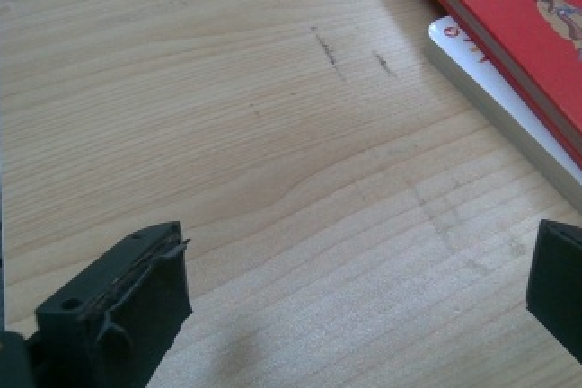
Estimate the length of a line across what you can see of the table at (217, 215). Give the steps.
Physical size ≈ 21.7 cm
Edges: (4, 215), (581, 215)
Size in the image = 581 - 4 = 577 px
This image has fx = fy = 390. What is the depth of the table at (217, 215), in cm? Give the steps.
Distance = focal length * physical size / size in the image = 390 * 21.7 / 577 = 14.7 cm
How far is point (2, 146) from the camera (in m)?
0.168
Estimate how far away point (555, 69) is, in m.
0.145
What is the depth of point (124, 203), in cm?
15.1
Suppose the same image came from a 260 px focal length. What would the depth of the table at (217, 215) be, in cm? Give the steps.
Distance = focal length * physical size / size in the image = 260 * 21.7 / 577 = 9.8 cm
